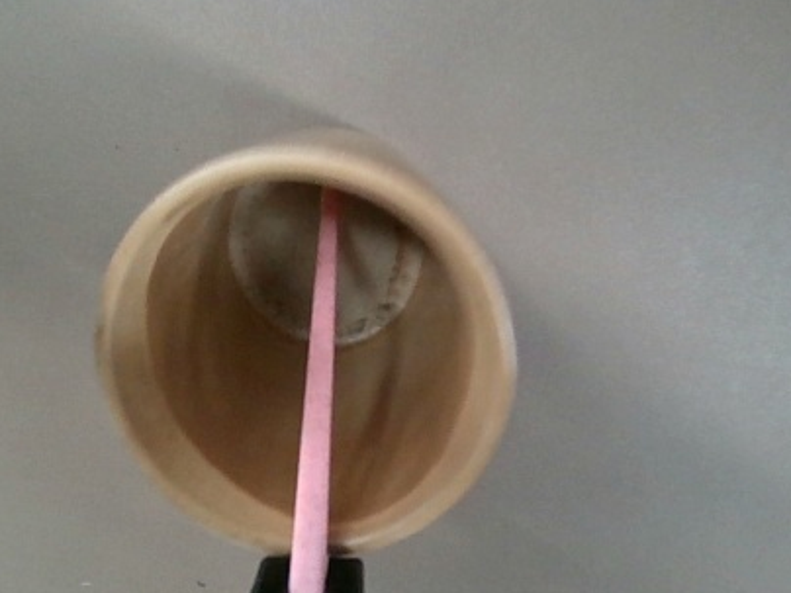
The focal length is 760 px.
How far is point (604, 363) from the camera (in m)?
0.274
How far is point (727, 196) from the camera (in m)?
0.256
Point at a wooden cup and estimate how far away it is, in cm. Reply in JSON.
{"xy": [410, 376], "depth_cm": 20.7}
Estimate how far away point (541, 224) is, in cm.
25.9
